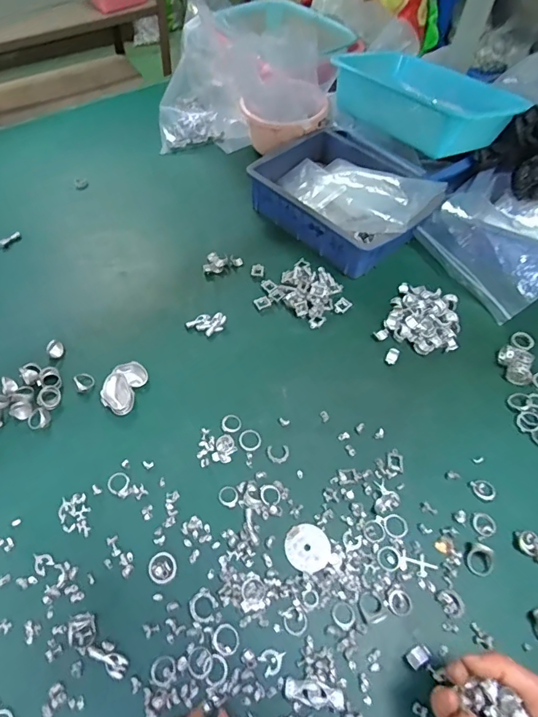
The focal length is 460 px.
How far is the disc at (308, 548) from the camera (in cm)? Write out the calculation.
Endpoints: (308, 523), (308, 574)
Actual span ≈ 5.0 cm
Apparent span = 574 - 523 = 51 px
Distance from the camera = focal length * actual span / apparent span = 460 * 5.0 / 51 = 45.1 cm
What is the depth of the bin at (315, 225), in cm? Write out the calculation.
Endpoints: (264, 155), (396, 249)
Actual span ≈ 25.1 cm
Apparent span = sqrt((396 - 264)^2 + (249 - 155)^2) = 162 px
Distance from the camera = focal length * actual span / apparent span = 460 * 25.1 / 162 = 71.3 cm
